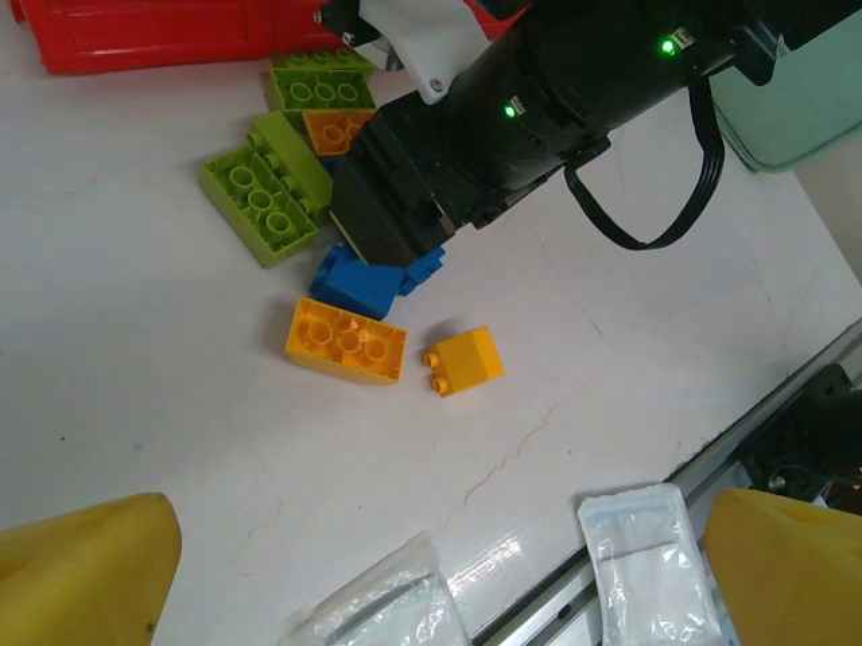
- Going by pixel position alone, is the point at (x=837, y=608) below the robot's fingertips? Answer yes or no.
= Yes
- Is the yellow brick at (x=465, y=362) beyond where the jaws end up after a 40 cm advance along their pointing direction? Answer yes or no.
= No
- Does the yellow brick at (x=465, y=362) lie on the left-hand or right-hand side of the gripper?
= right
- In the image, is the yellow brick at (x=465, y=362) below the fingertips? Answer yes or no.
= No
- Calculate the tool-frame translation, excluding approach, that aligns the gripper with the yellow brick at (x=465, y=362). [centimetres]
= right by 2, down by 8
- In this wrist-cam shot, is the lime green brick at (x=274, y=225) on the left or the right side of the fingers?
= left
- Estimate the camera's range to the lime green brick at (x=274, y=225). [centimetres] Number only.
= 30
